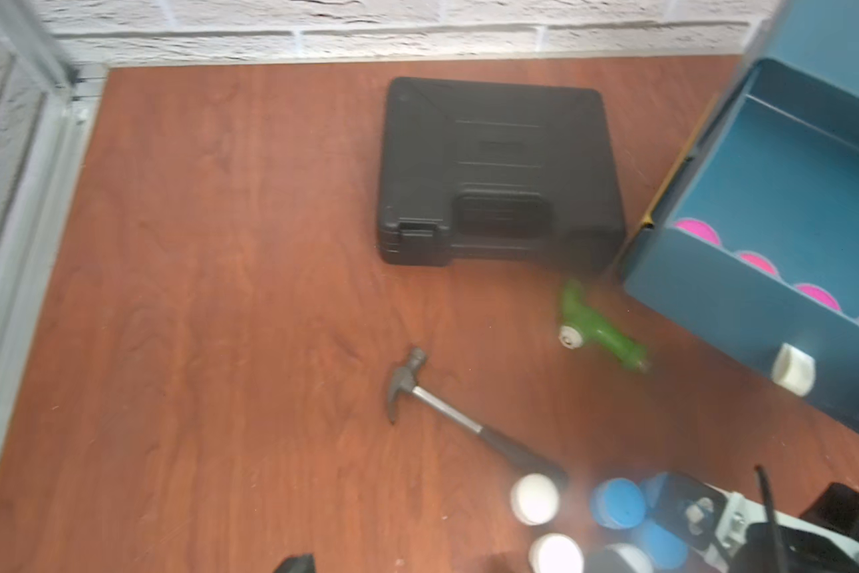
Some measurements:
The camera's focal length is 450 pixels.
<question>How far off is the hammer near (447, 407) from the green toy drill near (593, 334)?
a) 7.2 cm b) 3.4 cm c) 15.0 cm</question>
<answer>c</answer>
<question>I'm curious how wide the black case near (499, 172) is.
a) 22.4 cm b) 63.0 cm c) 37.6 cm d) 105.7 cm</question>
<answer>a</answer>
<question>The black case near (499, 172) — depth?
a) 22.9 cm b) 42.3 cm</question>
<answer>b</answer>
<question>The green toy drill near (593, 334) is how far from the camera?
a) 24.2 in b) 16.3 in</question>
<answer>b</answer>
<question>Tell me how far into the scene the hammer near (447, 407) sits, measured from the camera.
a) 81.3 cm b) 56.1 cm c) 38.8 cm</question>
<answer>c</answer>
